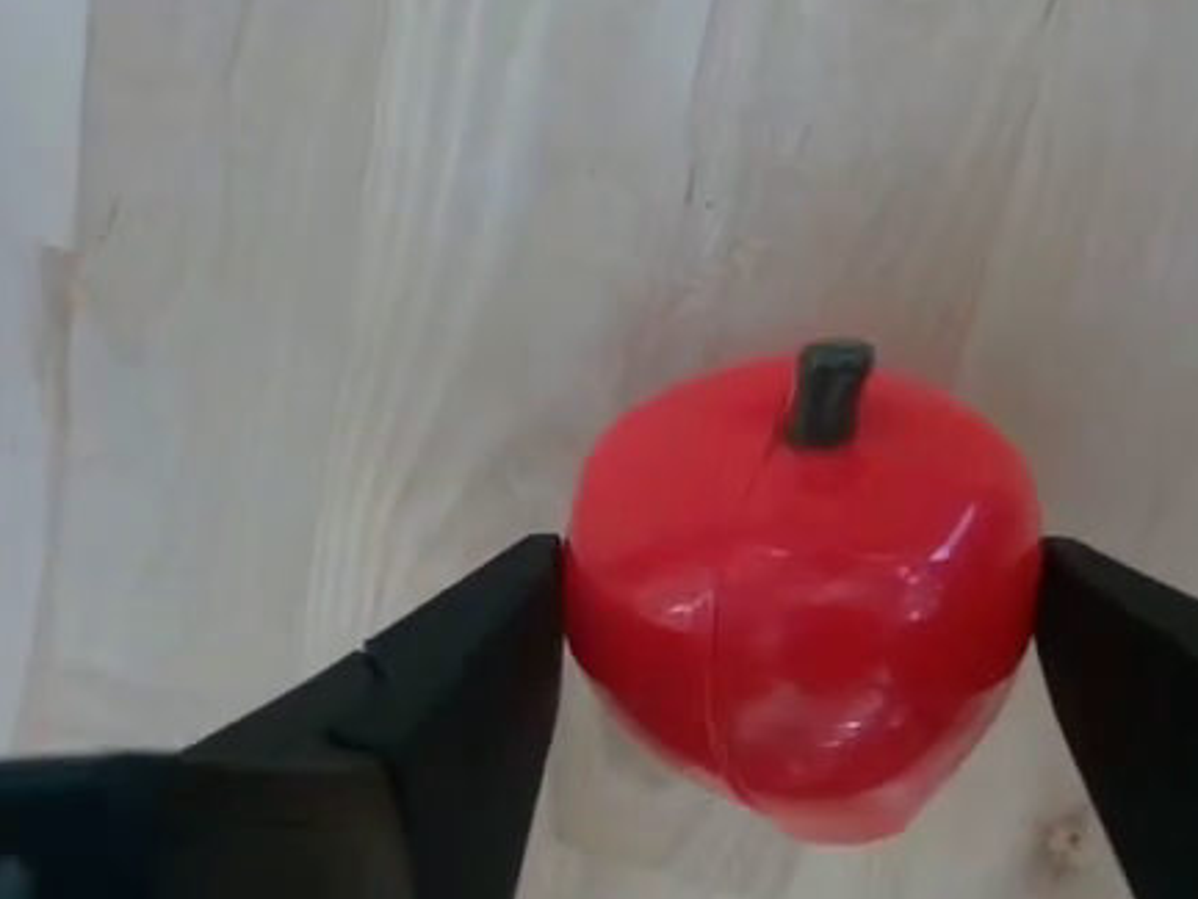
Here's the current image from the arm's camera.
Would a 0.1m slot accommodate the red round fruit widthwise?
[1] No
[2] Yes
2
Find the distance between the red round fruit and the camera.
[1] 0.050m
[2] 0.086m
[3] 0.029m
2
